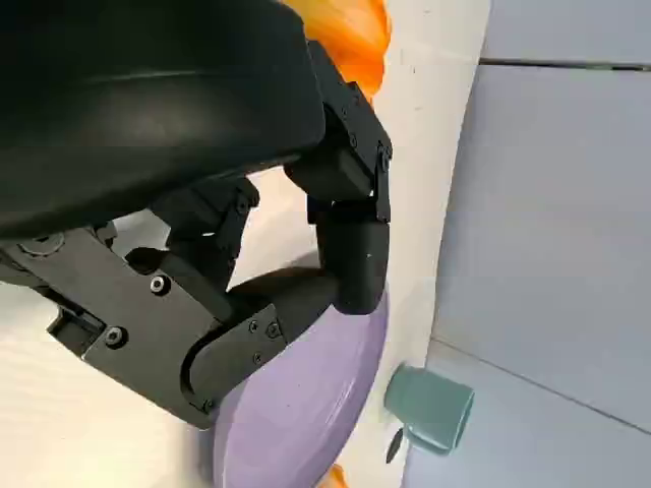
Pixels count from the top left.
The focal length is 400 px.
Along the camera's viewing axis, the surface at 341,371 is 36.5 centimeters out.
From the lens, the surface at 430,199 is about 46.5 centimeters away.
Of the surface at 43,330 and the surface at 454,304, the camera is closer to the surface at 43,330.
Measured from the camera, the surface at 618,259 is 43.9 centimeters away.
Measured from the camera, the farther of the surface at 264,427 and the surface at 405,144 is the surface at 405,144.
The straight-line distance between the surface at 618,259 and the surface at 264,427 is 41.3 centimeters.
